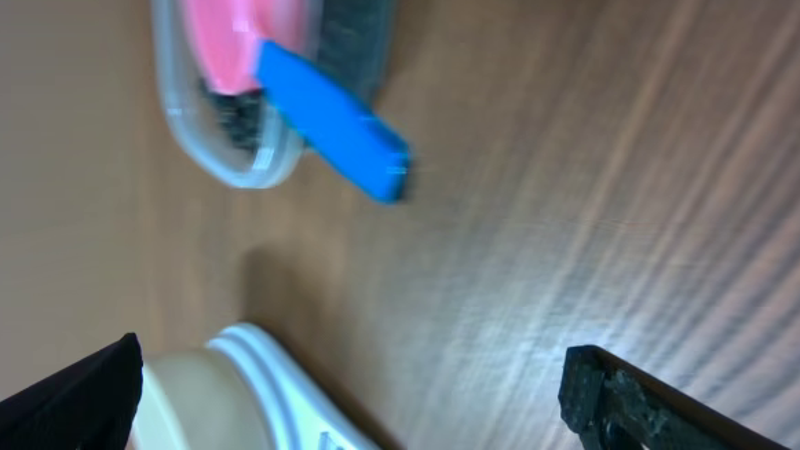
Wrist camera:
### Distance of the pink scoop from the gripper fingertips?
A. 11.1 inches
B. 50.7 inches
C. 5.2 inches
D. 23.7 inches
C.

